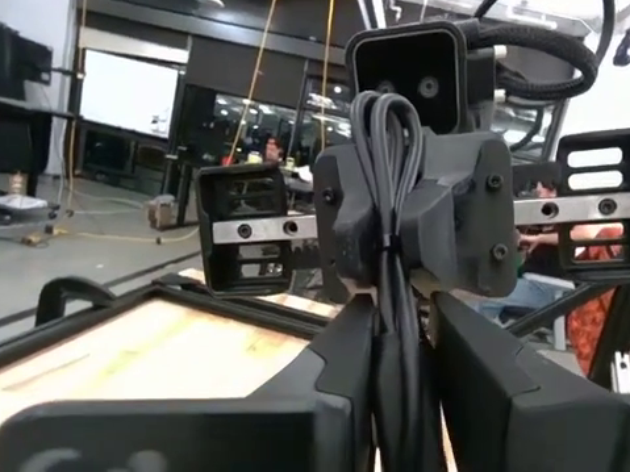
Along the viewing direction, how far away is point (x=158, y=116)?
4.87 m
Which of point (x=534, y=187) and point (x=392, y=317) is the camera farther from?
point (x=534, y=187)
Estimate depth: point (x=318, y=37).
4.50 m
